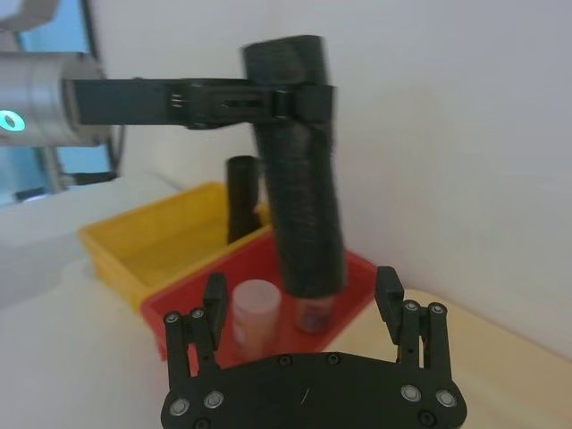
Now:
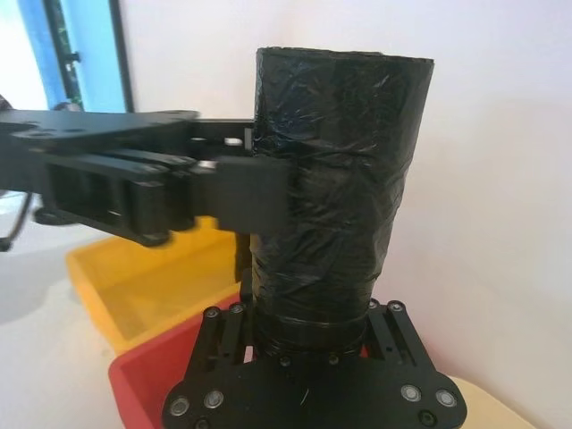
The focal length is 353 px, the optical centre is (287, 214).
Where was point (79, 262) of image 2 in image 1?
[92, 237]
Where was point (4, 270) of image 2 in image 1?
[12, 255]
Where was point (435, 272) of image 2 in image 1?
[396, 212]
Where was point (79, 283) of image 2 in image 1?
[97, 251]
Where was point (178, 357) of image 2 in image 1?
[194, 302]
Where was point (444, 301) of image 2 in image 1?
[404, 235]
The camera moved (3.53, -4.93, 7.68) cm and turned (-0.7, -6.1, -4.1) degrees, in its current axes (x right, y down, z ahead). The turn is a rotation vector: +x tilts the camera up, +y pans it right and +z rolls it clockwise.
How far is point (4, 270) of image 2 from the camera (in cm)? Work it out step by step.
In image 1: (12, 255)
Lens distortion: small
Without the rotation = (12, 255) rotated by (0.7, 6.1, 4.1) degrees = (66, 231)
Shift in x = 66 - 4 = 62 px
Pixels from centre = 66 - 287 = -221 px
Depth = (focal length * move right - pixels from centre * move ahead) / shift = (353 * 3.53 - (-221) * 7.68) / 62 = (1246.09 - (-1697.28)) / 62 = 2943.37 / 62 = 47.5 cm
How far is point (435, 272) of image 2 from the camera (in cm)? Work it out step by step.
In image 1: (396, 212)
Lens distortion: small
Without the rotation = (396, 212) rotated by (0.7, 6.1, 4.1) degrees = (439, 217)
Shift in y = 217 - 272 = -55 px
Pixels from centre = 217 - 214 = 3 px
Depth = (focal length * move down - pixels from centre * move ahead) / shift = (353 * (-4.93) - 3 * 7.68) / (-55) = (-1740.29 - 23.04) / (-55) = -1763.33 / (-55) = 32.1 cm
